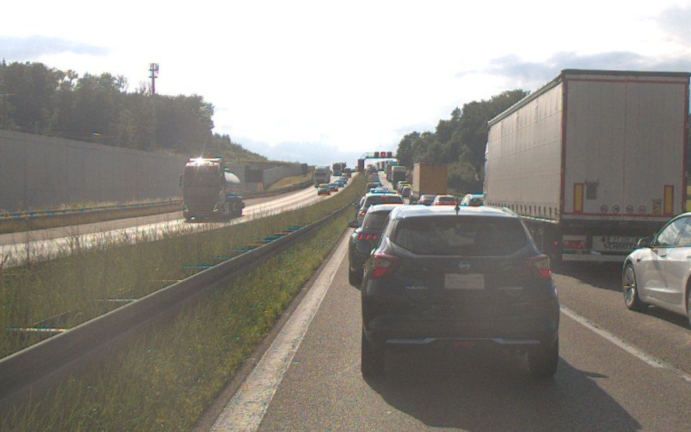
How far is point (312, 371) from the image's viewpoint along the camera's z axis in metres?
9.25

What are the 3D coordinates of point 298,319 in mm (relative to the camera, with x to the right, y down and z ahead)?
(-592, 1259, 13410)

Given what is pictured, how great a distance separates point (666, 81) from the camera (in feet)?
67.2

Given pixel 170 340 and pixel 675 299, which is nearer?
pixel 170 340

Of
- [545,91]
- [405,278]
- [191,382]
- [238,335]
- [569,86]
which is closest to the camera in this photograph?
[191,382]

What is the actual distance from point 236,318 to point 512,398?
3.71 metres

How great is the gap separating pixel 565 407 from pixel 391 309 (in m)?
1.66

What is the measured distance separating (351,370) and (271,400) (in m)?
1.50

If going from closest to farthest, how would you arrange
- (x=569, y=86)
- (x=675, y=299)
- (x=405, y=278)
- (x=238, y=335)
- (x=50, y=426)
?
(x=50, y=426) → (x=405, y=278) → (x=238, y=335) → (x=675, y=299) → (x=569, y=86)

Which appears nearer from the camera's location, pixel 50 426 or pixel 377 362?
pixel 50 426

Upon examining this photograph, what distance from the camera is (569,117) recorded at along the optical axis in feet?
67.7

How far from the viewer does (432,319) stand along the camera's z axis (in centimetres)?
853

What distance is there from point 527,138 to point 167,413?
65.4ft

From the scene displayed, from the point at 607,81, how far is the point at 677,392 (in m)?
13.1

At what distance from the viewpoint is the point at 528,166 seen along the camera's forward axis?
25.6 meters

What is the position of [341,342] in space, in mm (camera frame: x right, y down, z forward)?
(-37, 1298, 11264)

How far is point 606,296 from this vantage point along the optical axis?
1667 cm

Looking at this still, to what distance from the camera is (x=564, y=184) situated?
2026cm

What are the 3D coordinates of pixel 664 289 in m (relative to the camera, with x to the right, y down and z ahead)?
(4.22, 0.93, 13.56)

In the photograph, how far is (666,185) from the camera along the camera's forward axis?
2059cm

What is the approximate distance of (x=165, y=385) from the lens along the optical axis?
712cm

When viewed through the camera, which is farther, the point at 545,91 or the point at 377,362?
the point at 545,91

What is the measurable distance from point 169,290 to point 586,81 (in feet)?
44.3
